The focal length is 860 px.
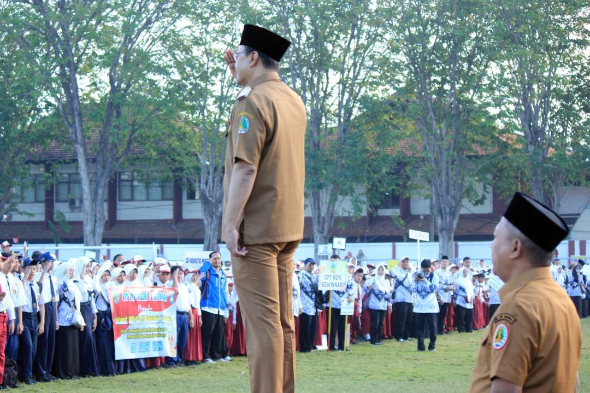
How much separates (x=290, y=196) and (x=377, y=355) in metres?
14.3

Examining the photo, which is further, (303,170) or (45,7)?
(45,7)

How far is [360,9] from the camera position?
33.7m

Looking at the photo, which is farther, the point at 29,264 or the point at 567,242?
the point at 567,242

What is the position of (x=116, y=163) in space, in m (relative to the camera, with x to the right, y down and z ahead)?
(-8.45, -1.55, 40.47)

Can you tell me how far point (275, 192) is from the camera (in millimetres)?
4637

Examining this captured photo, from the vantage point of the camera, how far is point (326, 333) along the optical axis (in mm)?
21031

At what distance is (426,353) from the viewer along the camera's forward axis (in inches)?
717

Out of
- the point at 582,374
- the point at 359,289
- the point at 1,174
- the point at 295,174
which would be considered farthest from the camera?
the point at 1,174

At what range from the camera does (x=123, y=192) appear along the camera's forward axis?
5178 centimetres

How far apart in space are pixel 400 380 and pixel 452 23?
22346 millimetres

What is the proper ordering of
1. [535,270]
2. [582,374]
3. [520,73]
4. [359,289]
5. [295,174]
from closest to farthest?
[535,270] < [295,174] < [582,374] < [359,289] < [520,73]

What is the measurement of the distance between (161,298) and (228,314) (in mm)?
2202

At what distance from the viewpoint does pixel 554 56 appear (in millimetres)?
33469

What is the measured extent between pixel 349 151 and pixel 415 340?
14.8 m

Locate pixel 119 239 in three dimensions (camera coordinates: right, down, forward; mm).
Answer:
(-10532, 2596, 51562)

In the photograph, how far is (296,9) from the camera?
3391cm

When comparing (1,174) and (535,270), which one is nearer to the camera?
(535,270)

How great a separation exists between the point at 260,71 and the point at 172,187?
46.5m

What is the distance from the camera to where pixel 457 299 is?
24719 mm

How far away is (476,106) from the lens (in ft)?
112

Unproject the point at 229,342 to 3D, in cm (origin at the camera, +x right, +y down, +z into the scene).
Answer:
(-138, 307, 1798)

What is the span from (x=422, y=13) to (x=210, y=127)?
1088cm
